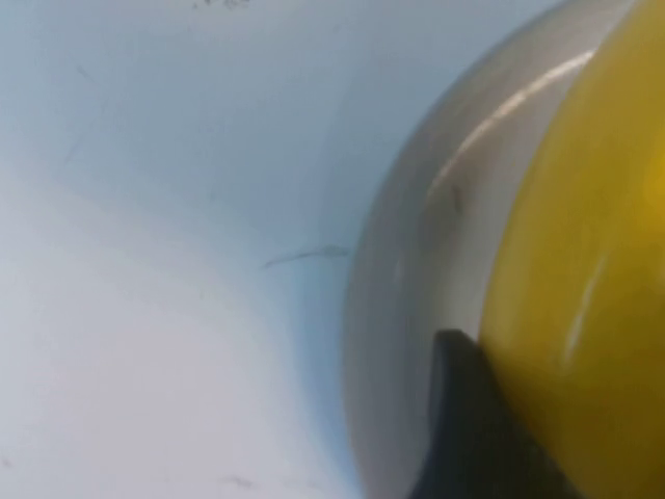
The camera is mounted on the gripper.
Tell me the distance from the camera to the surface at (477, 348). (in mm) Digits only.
107
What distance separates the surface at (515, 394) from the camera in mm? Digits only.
107
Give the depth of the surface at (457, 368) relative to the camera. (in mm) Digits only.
99
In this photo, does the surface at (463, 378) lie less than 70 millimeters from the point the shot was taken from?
No.
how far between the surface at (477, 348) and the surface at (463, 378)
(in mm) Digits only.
13
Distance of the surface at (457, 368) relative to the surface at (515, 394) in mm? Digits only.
15
